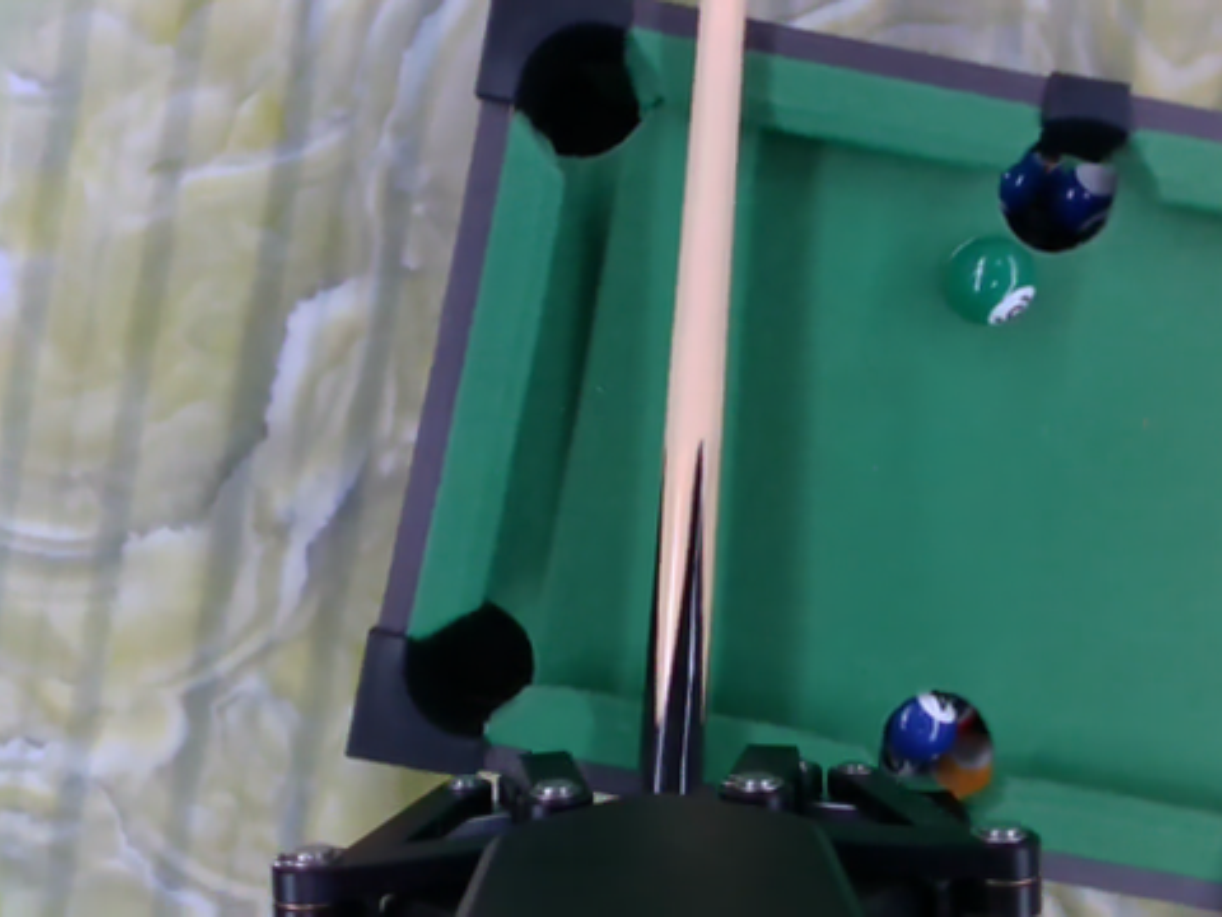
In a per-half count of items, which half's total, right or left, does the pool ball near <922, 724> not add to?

left

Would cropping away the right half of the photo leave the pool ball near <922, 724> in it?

no

